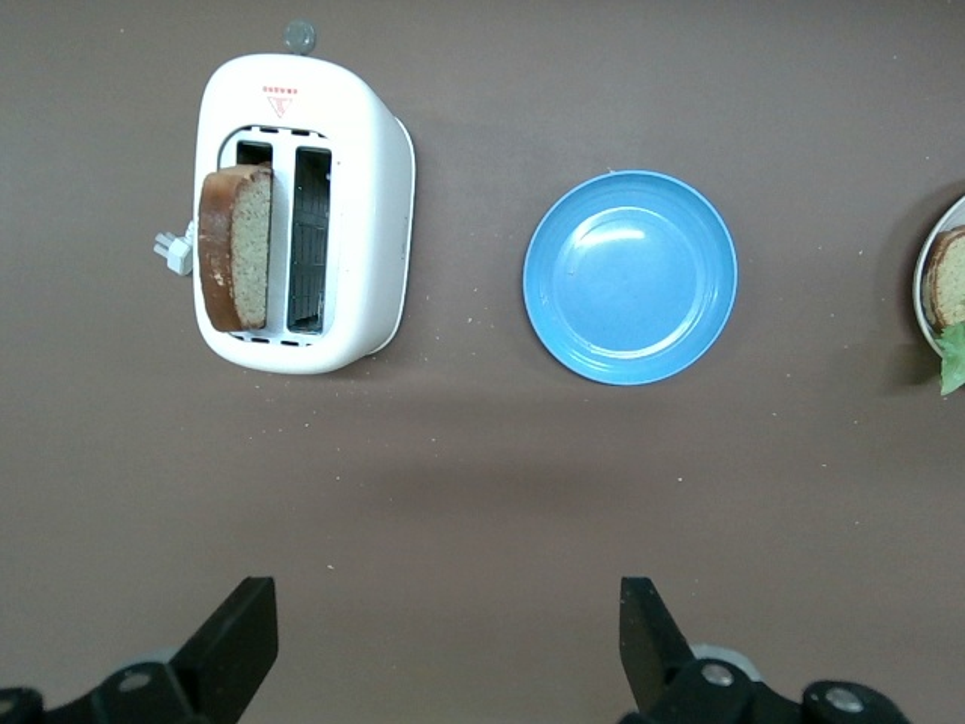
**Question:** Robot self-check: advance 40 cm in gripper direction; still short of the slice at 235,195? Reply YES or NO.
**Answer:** NO

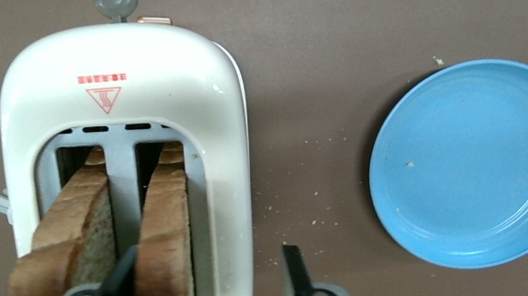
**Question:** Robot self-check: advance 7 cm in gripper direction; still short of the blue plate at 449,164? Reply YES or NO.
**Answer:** YES

